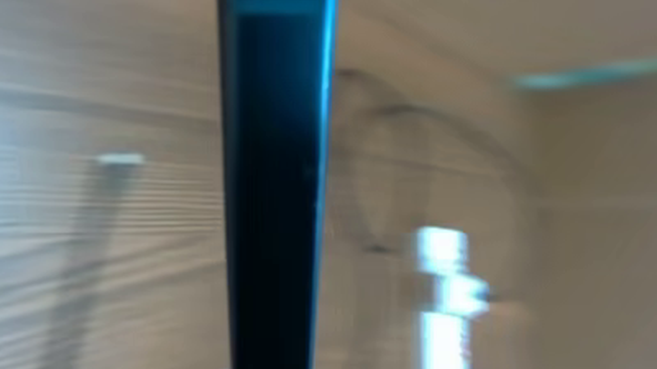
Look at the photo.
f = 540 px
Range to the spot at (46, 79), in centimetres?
The spot at (46, 79) sits about 33.0 cm away.
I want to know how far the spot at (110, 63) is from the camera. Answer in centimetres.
36.7 cm from the camera.
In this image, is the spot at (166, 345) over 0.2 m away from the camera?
yes
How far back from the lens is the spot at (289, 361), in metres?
Somewhere near 0.064 m.
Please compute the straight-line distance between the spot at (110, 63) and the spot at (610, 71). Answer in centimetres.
Around 85.0 cm, point to point.
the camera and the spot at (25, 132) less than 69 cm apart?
yes
